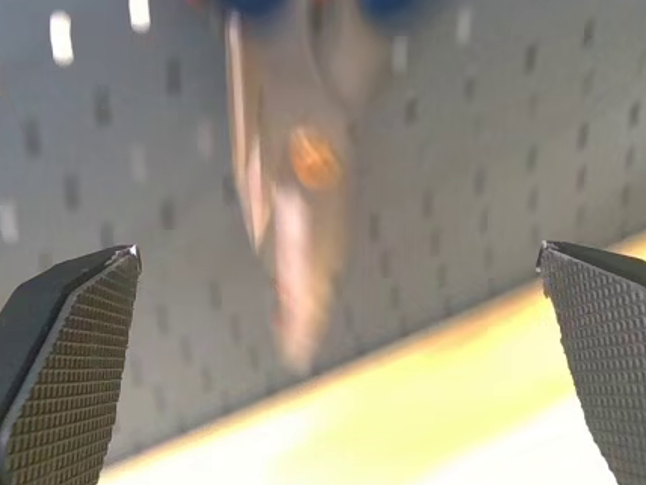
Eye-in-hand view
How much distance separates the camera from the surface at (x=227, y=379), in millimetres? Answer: Roughly 246 mm from the viewpoint.
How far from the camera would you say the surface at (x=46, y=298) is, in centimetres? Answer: Depth: 7.4 cm.
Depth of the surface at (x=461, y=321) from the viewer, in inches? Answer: 10.4 in or so.
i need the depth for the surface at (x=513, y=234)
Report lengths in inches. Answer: Its depth is about 10.0 in.
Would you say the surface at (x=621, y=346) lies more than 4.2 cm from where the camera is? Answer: yes
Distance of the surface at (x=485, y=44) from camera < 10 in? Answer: yes
